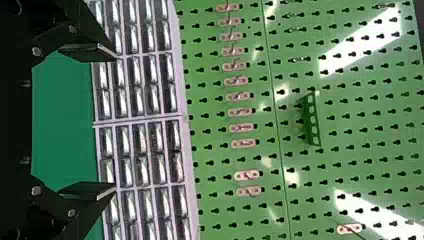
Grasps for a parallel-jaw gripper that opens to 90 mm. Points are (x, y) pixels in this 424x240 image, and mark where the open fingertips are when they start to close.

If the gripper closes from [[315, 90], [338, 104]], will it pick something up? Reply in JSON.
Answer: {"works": false, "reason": "slips"}

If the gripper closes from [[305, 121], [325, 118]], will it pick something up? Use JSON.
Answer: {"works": true}

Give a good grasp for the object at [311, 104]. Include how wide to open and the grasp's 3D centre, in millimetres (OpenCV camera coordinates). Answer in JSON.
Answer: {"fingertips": [[303, 110], [326, 125]], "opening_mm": 80, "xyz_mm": [299, -12, 631]}

